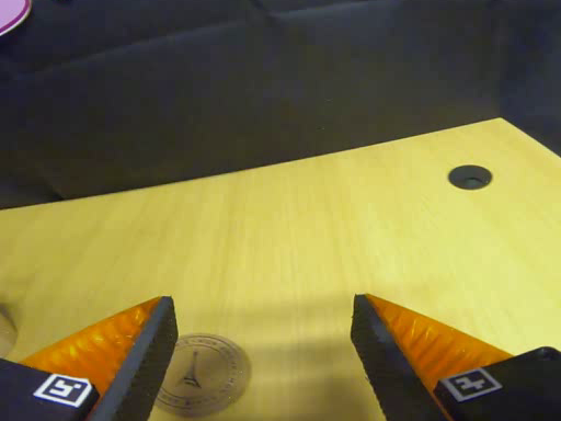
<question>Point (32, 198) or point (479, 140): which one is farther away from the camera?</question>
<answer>point (32, 198)</answer>
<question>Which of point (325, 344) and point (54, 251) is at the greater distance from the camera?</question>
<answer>point (54, 251)</answer>
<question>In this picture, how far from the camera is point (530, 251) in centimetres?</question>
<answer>25.8</answer>
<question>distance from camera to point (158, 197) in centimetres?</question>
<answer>47.3</answer>
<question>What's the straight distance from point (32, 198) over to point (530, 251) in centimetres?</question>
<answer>70.7</answer>
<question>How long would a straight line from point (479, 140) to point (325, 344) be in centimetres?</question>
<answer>35.6</answer>
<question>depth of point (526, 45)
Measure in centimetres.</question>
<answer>34.8</answer>
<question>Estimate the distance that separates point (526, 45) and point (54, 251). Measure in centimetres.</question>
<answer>71.9</answer>
